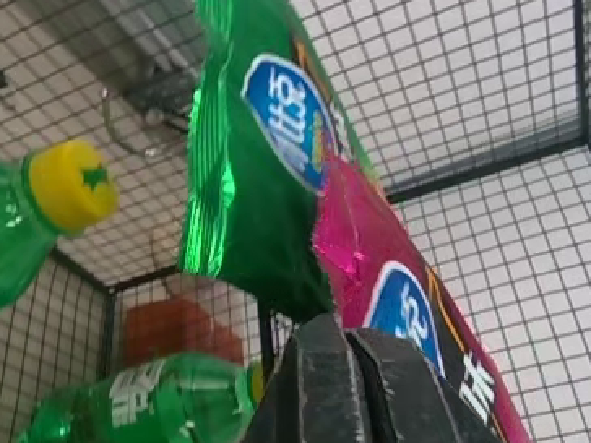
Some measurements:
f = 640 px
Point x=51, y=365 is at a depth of 39.7 cm.
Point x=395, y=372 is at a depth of 7.5 cm.
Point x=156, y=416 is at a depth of 31.9 cm.
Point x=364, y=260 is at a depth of 14.1 cm.
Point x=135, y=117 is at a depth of 56.9 cm.
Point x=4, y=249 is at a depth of 21.7 cm.
